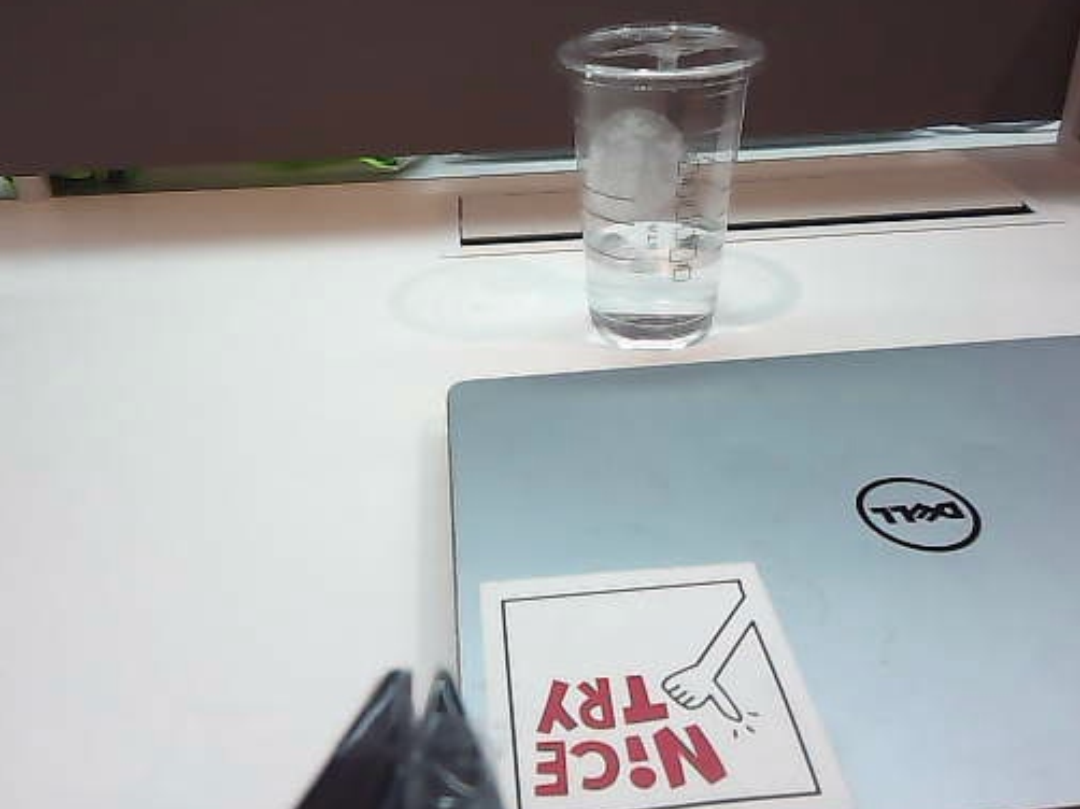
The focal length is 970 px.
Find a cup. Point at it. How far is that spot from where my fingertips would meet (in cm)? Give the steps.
Where the fingertips would meet: at (419, 710), depth ≈ 9.5 cm
Cup: at (659, 188), depth ≈ 44.8 cm
Ahead = object depth - fingertip depth = 44.8 - 9.5 = 35.3 cm
Right of the fingertips ≈ 7.5 cm
Down from the fingertips ≈ -9.8 cm
Total distance = √(ahead² + right² + down²) = √(35.3² + 7.5² + (-9.8)²) = 37.4 cm
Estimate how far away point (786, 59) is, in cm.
70.6
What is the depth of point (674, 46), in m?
0.460
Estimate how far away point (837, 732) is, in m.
0.262
